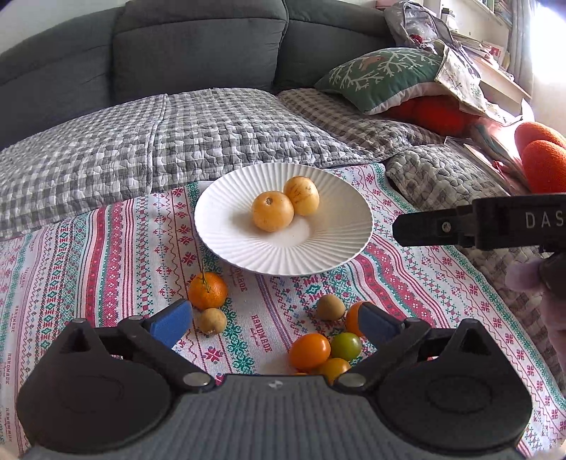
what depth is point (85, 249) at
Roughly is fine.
29 cm
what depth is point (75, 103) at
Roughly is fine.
59 cm
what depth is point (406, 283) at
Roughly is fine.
28 cm
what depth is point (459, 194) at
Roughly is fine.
34 cm
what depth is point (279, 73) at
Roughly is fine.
78 cm
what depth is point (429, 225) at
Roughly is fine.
12 cm
